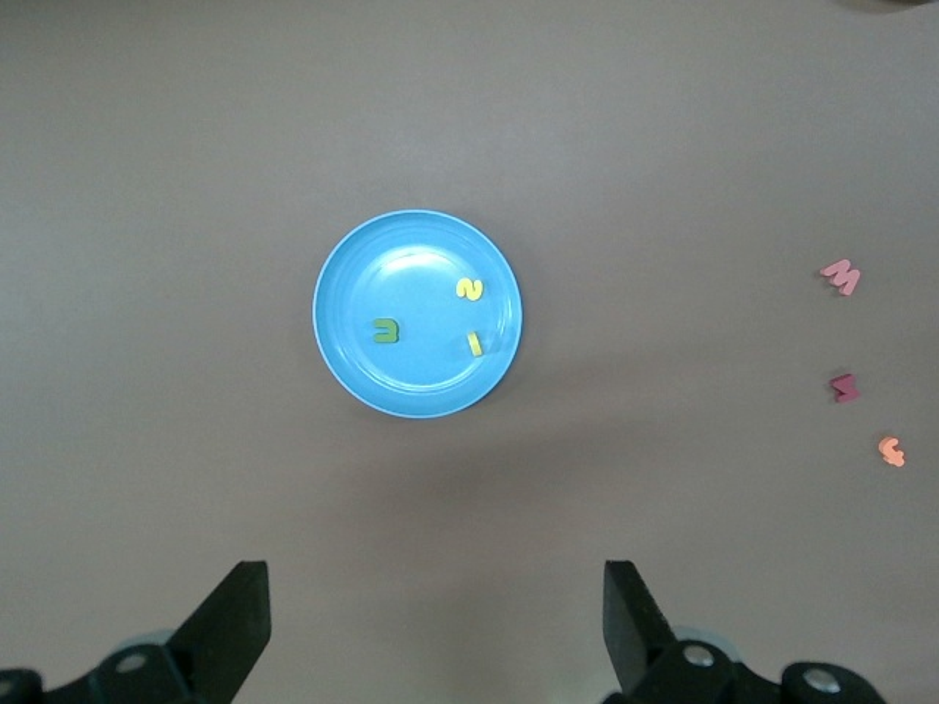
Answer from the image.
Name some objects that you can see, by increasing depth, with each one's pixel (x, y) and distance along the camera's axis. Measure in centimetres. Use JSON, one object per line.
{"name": "yellow letter", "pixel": [465, 288], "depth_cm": 54.5}
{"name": "blue plate", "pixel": [417, 313], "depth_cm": 55.4}

